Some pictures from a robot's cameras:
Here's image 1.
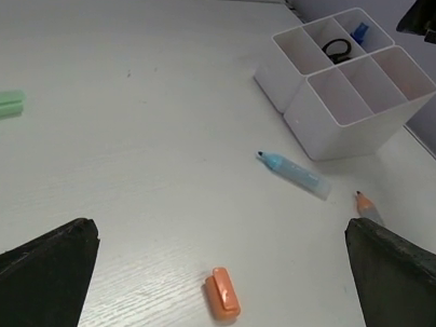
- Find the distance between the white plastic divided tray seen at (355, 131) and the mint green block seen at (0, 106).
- 16.2 in
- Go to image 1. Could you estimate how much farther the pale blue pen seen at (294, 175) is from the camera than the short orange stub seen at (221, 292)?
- 6.2 in
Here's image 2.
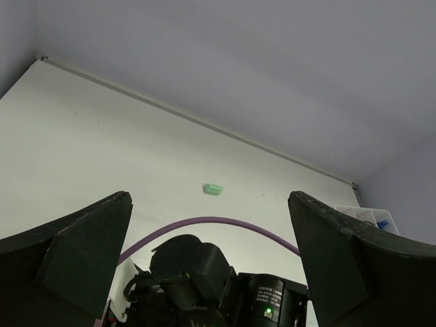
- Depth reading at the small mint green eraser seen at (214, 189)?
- 25.5 in
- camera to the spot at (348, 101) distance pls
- 31.2 in
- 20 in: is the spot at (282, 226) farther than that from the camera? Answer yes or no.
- yes
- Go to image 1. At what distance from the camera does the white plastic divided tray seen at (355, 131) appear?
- 21.4 in
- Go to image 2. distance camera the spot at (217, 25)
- 24.8 in
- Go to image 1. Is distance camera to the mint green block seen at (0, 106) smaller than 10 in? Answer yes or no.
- no
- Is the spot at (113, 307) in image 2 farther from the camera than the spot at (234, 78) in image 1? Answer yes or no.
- no
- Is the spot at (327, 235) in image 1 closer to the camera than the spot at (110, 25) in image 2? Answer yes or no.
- yes
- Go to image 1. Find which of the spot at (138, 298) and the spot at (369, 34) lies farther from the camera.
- the spot at (369, 34)
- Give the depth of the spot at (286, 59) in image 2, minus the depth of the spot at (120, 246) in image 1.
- 12.4 in
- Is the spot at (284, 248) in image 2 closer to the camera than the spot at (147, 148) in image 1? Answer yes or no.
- no
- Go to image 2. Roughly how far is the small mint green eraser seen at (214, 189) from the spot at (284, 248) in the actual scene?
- 9.0 in
